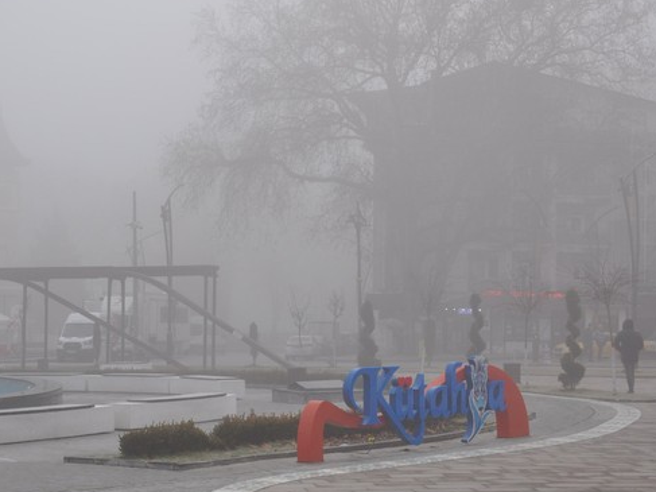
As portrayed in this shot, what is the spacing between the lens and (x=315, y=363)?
63.5 m

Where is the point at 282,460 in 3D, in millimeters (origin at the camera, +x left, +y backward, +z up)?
(661, -17034, -3092)

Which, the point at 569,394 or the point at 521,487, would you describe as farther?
the point at 569,394

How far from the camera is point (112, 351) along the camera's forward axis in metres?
59.4

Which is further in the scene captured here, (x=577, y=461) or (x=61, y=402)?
(x=61, y=402)

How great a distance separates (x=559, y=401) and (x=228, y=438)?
14.0m

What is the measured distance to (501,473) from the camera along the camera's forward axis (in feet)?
50.2

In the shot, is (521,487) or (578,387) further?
(578,387)

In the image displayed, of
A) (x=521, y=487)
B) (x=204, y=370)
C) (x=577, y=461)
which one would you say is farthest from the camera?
(x=204, y=370)

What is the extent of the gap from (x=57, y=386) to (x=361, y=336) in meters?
19.0

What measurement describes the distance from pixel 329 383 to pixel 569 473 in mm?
15060

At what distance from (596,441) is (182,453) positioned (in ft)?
22.9

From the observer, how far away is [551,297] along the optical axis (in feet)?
237

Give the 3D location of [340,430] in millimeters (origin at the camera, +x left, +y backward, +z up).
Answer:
(-195, -19050, -2974)

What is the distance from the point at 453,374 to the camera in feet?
62.7

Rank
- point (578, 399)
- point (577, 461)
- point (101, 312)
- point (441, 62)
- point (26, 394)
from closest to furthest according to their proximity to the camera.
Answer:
point (577, 461), point (26, 394), point (578, 399), point (441, 62), point (101, 312)

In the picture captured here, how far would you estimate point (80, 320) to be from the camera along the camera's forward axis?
6682 cm

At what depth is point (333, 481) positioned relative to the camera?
47.6 feet

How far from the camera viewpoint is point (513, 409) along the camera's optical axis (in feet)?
67.0

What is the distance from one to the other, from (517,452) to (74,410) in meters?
8.19

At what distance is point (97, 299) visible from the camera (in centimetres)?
7898

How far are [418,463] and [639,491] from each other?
3.69m

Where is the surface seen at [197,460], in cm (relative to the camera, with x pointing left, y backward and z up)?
(183, -1651, -300)
